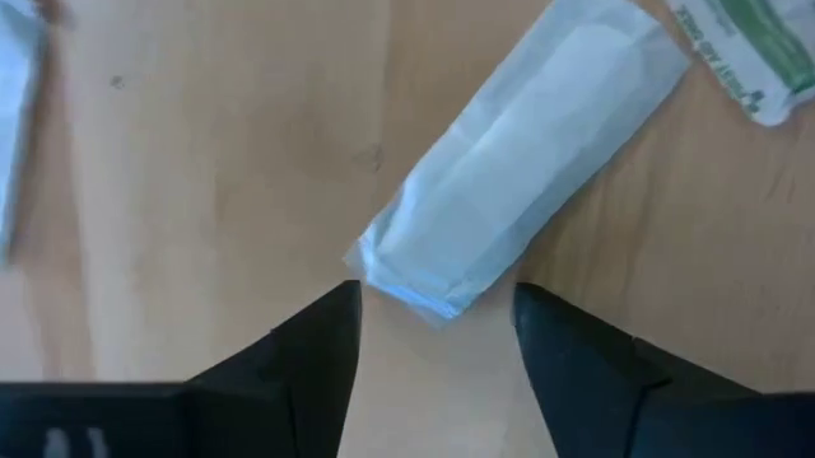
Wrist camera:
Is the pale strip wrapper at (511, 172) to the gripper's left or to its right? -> Confirmed: right.
